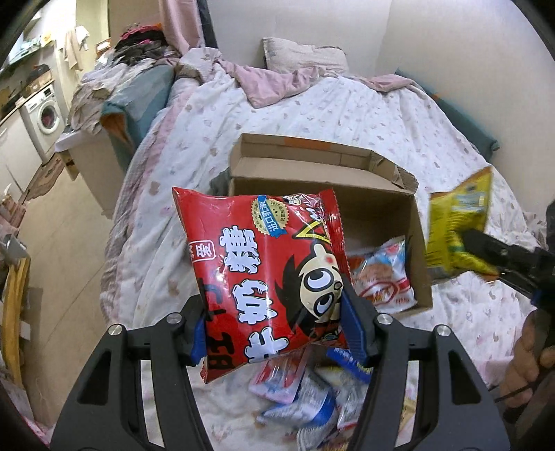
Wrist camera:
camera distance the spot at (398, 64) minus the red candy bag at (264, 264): 99 cm
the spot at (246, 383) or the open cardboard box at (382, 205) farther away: The open cardboard box at (382, 205)
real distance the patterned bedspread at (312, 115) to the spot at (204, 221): 68 cm
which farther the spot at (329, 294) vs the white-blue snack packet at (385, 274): The white-blue snack packet at (385, 274)
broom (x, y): No broom in view
